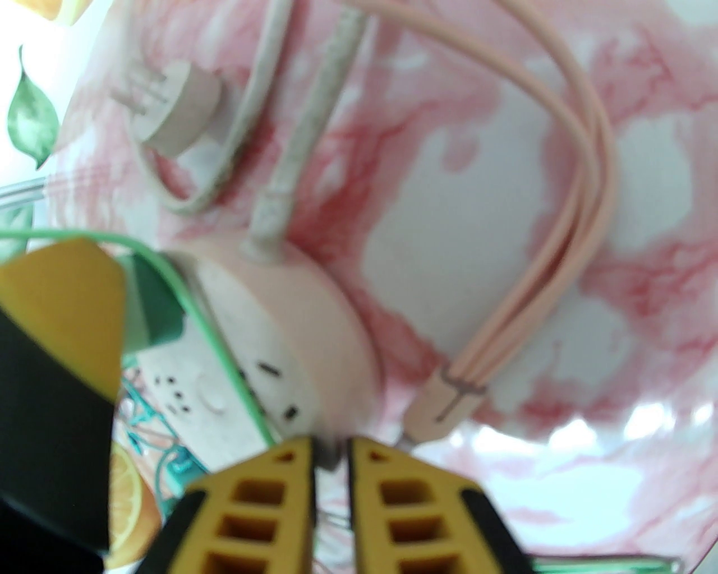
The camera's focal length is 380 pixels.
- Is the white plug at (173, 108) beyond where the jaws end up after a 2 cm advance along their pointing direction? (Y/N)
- Y
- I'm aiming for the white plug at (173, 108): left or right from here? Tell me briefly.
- Pretty sure it's left.
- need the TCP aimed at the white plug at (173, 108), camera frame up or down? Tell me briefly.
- Up.
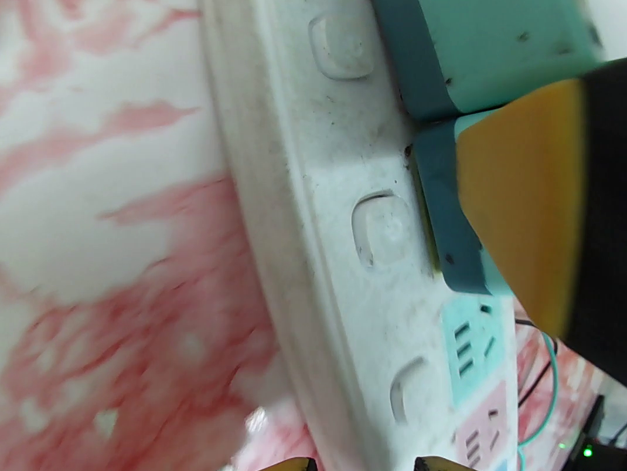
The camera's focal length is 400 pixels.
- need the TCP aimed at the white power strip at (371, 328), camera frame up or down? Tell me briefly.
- Up.
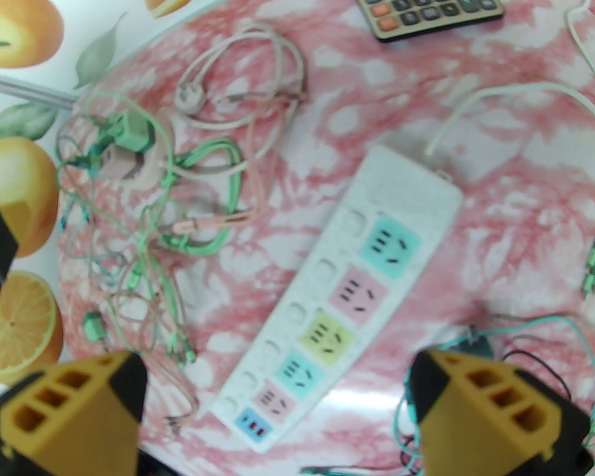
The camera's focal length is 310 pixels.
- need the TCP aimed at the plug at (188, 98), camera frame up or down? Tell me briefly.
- Up.
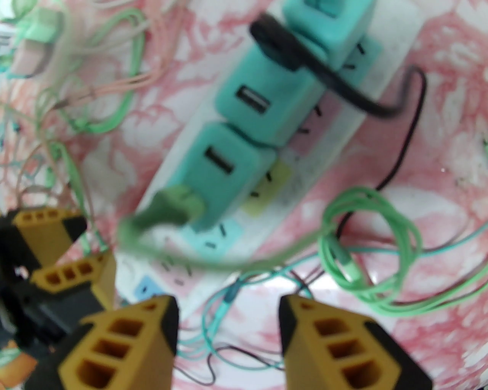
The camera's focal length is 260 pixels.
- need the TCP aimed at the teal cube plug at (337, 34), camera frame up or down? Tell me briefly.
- Up.
